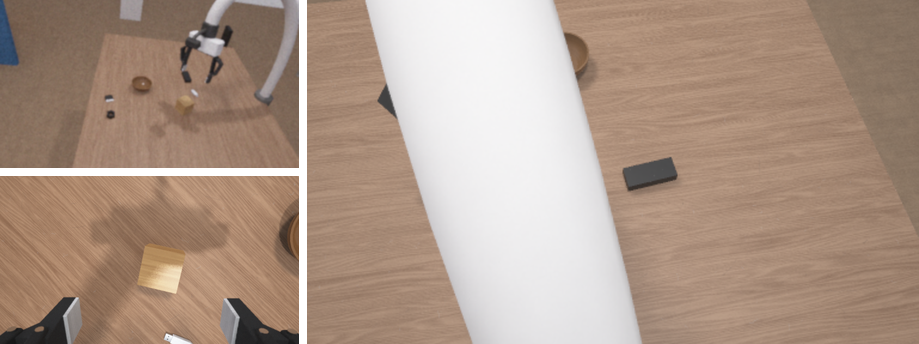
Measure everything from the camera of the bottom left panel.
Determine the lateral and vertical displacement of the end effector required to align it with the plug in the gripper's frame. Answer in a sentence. I'd say 4.7 centimeters right and 15.2 centimeters down.
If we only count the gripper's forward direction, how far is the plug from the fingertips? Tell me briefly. Around 15.0 centimeters to go.
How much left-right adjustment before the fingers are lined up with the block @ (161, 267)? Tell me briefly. Close to 1.4 centimeters right.
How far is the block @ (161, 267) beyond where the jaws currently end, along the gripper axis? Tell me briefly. About 13.0 centimeters, forward only.
